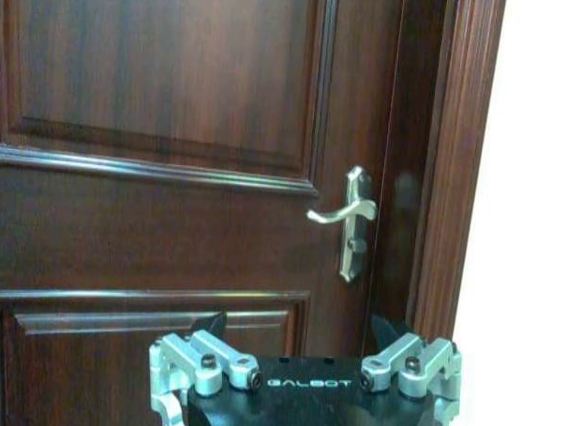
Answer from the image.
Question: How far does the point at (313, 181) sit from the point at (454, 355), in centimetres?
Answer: 36.0

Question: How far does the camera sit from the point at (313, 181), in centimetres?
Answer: 49.1

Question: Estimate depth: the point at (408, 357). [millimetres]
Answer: 129

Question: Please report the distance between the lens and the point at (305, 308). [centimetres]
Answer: 51.4

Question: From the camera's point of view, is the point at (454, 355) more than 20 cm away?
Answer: No.

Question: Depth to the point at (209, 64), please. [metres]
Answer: 0.426

